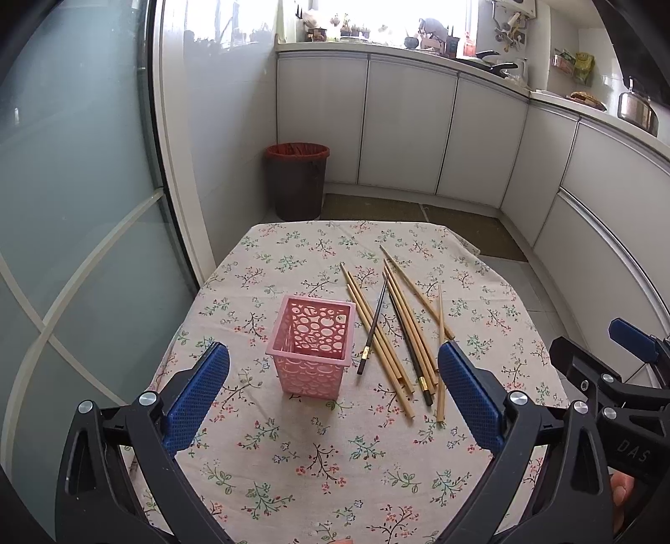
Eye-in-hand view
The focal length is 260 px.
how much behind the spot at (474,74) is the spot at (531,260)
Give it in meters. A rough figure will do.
0.19
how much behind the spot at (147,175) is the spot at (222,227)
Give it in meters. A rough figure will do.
0.47
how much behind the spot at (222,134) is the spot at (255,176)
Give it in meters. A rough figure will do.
0.31
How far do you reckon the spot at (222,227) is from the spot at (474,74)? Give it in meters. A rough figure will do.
1.22
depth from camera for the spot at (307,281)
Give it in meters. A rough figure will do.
0.44
